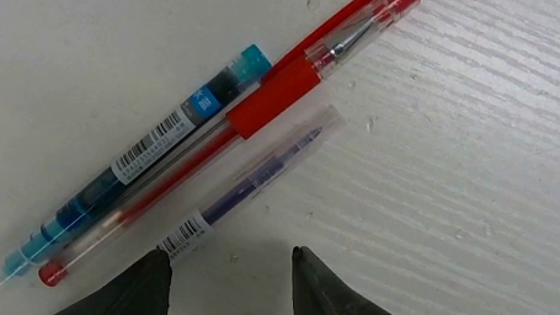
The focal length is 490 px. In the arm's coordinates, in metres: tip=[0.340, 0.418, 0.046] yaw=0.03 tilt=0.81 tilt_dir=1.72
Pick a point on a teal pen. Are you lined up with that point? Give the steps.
Teal pen: at (147, 154)
Where the gripper would land if lowered straight down: (235, 251)
Error right in the picture ≈ -0.025 m
Error up in the picture ≈ 0.033 m
Picture right, in the arm's axes = (cos(yaw), sin(yaw)) = (cos(0.03), sin(0.03)) = (1.000, 0.030)
Picture up, in the arm's axes = (-sin(yaw), cos(yaw)) = (-0.030, 1.000)
Move = error right × picture right + error up × picture up = -0.025 × (1.000, 0.030) + 0.033 × (-0.030, 1.000) = (-0.026, 0.032) m
Target = tip + move = (0.340, 0.418) + (-0.026, 0.032) = (0.314, 0.450) m
Distance to move = √((-0.026)² + 0.032²) = 0.041 m
Lined up (within 0.02 m)? 0.041 ≥ 0.02, so no
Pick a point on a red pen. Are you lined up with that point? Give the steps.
Red pen: at (271, 100)
Where the gripper would land if lowered straight down: (235, 251)
Error right in the picture ≈ 0.013 m
Error up in the picture ≈ 0.048 m
Picture right, in the arm's axes = (cos(yaw), sin(yaw)) = (cos(0.03), sin(0.03)) = (1.000, 0.030)
Picture up, in the arm's axes = (-sin(yaw), cos(yaw)) = (-0.030, 1.000)
Move = error right × picture right + error up × picture up = 0.013 × (1.000, 0.030) + 0.048 × (-0.030, 1.000) = (0.012, 0.048) m
Target = tip + move = (0.340, 0.418) + (0.012, 0.048) = (0.352, 0.466) m
Distance to move = √(0.012² + 0.048²) = 0.049 m
Lined up (within 0.02 m)? 0.049 ≥ 0.02, so no
